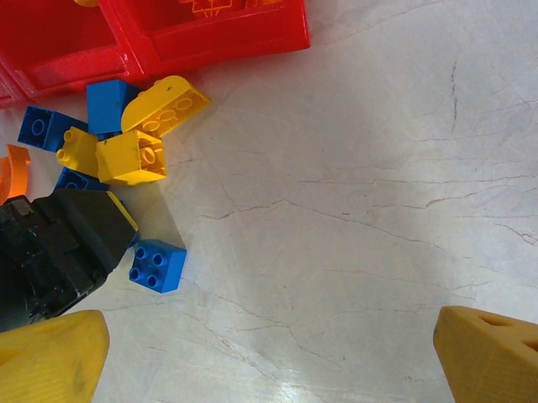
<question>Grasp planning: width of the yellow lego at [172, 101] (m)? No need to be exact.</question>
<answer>Roughly 0.04 m.</answer>
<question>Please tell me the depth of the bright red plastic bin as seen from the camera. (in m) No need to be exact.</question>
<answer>Roughly 0.30 m.</answer>
